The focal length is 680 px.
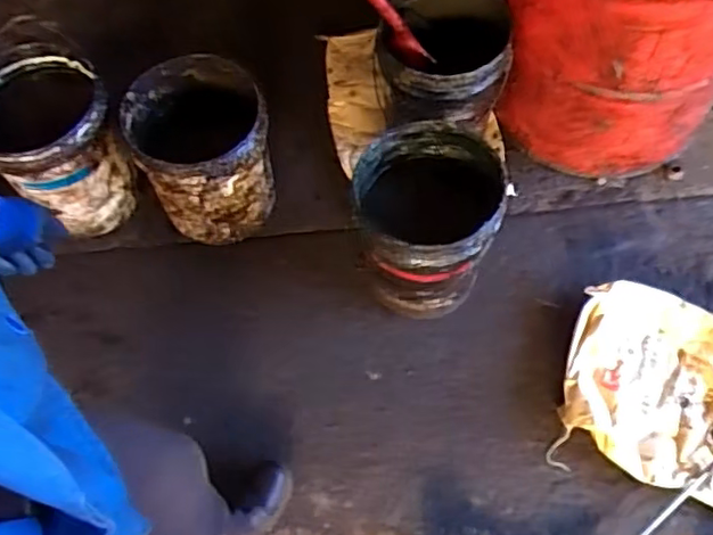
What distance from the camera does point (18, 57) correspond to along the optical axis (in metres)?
1.671

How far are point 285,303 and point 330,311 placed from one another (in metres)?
0.123

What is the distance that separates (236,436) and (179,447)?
55.8cm

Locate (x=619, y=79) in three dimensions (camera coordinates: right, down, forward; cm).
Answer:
(58.0, -41.7, 150.7)

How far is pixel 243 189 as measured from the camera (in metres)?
1.640

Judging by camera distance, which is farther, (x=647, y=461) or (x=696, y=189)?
(x=696, y=189)

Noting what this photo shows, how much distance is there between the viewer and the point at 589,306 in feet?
5.228

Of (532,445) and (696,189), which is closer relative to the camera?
(532,445)

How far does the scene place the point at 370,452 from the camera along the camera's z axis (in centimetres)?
153.4

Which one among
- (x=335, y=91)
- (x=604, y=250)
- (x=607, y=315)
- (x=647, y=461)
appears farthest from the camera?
(x=335, y=91)

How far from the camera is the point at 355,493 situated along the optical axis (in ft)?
4.926

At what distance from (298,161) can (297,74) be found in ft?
1.067

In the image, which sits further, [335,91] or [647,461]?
[335,91]

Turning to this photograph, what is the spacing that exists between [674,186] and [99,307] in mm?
1559

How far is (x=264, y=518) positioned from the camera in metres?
1.382

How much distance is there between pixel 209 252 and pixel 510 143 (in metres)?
0.900

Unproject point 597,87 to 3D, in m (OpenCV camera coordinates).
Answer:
(0.547, -0.410, 1.547)

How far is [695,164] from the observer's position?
1.847 metres

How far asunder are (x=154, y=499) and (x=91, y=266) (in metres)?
1.003

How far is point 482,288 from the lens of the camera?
1.730 m

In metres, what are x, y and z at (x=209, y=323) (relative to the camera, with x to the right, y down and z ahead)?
(-0.376, 0.144, 1.738)

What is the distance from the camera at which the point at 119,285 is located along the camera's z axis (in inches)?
71.31

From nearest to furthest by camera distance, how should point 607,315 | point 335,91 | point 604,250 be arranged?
point 607,315 → point 604,250 → point 335,91
